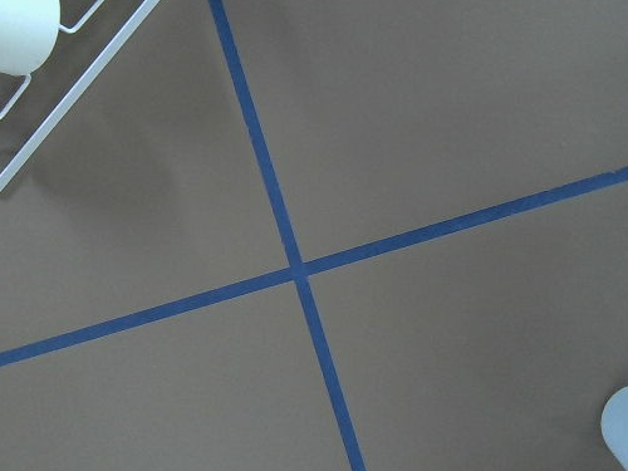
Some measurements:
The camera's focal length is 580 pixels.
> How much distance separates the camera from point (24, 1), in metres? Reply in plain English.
Looks like 0.326 meters.
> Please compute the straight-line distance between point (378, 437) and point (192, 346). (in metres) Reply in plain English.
It's about 0.151 meters.
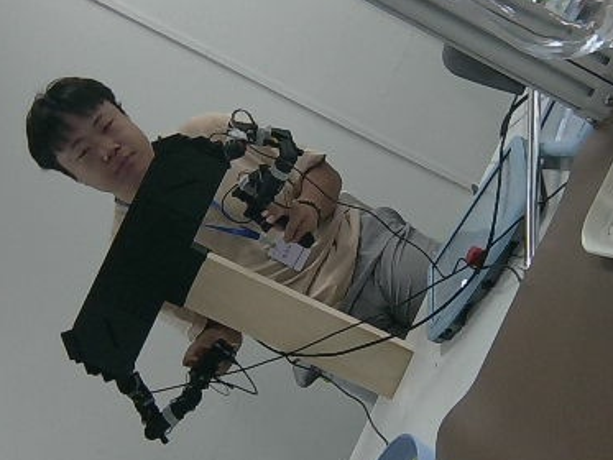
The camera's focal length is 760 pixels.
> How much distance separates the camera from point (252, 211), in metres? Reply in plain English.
Looks like 1.469 meters.
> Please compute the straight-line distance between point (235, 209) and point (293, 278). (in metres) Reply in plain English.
It's about 0.214 meters.
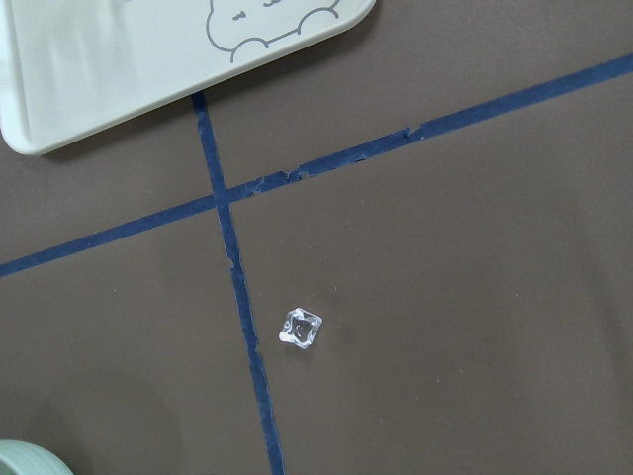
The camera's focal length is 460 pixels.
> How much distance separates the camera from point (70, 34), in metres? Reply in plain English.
Looks like 0.359 meters.
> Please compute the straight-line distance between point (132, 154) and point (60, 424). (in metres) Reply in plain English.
It's about 0.208 meters.
